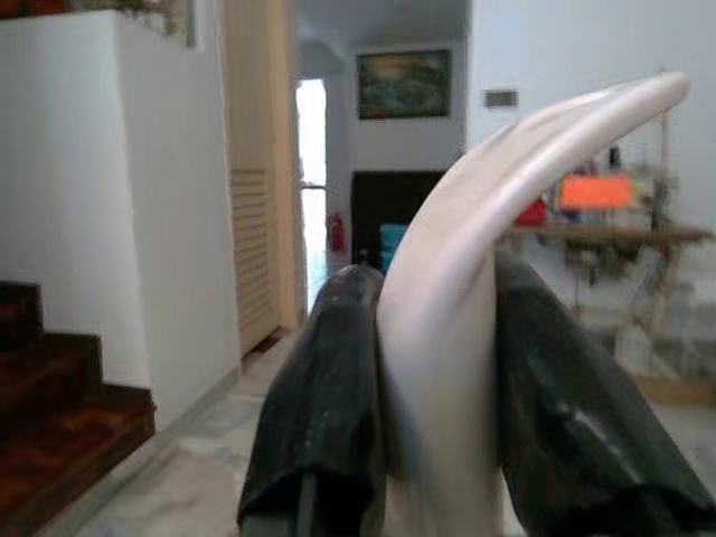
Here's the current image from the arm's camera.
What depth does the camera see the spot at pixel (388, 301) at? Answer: roughly 2.7in
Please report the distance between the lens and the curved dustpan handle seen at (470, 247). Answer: roughly 2.4in
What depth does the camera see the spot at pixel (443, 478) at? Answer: roughly 2.8in
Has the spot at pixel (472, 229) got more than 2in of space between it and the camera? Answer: yes
